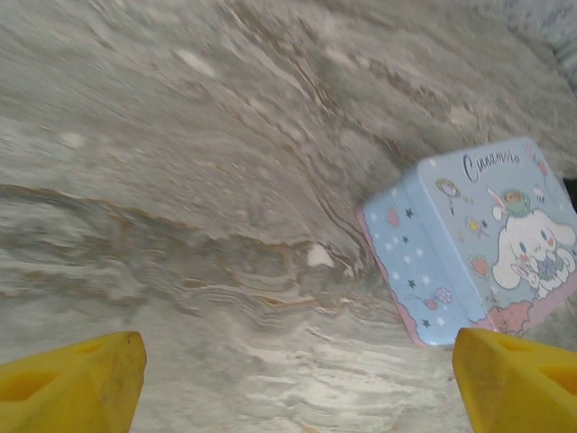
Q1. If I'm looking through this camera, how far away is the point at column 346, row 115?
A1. That's 13.4 in.

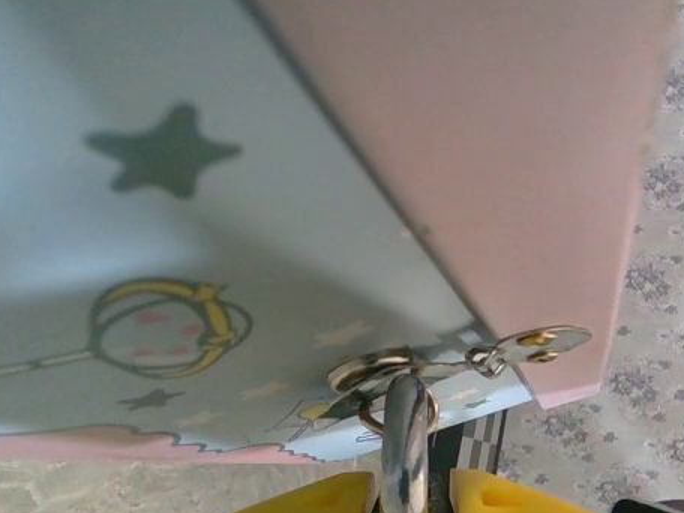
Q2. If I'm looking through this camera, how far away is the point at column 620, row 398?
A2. That's 22.0 in.

